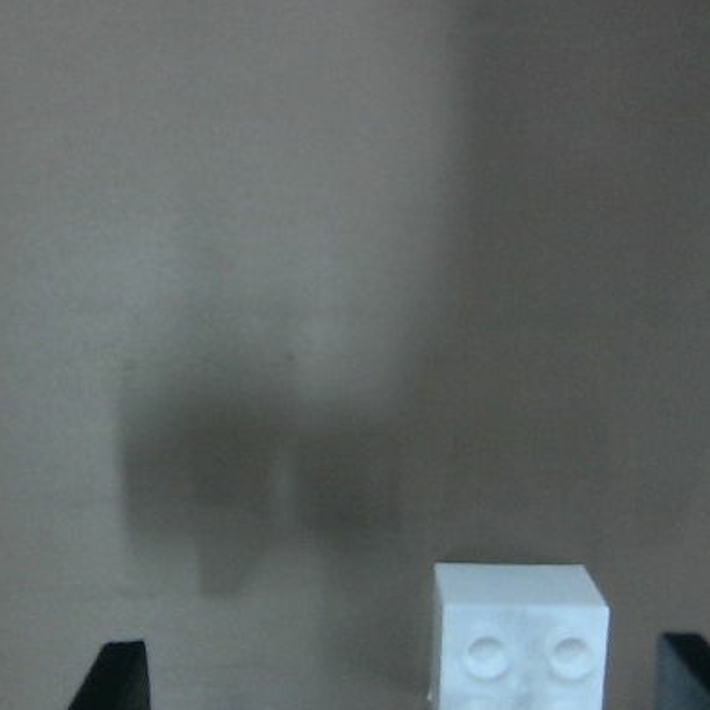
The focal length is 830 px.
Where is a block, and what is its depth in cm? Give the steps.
Location: (520, 683)
Edges: (433, 658), (607, 662)
Span in the image = √((607 − 433)² + (662 − 658)²) = 174 px
Physical span ≈ 3.3 cm
Depth = focal length × physical span ÷ span in the image = 830 × 3.3 ÷ 174 = 15.7 cm
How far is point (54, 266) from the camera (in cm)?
16.8
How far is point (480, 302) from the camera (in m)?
0.168
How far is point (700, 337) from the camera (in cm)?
16.8
